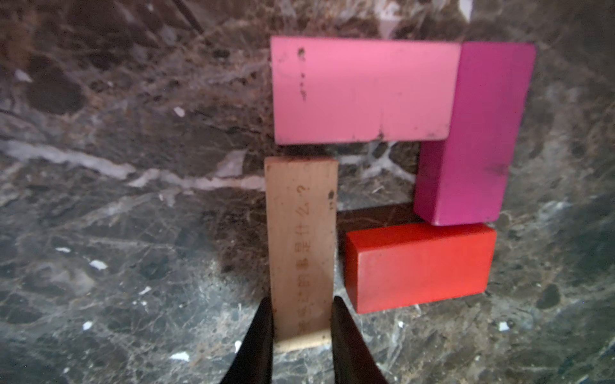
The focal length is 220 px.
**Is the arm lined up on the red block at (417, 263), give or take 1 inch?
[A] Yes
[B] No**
B

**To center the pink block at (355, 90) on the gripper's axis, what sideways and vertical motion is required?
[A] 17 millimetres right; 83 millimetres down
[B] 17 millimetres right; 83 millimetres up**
B

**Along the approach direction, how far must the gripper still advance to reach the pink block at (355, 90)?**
11 millimetres.

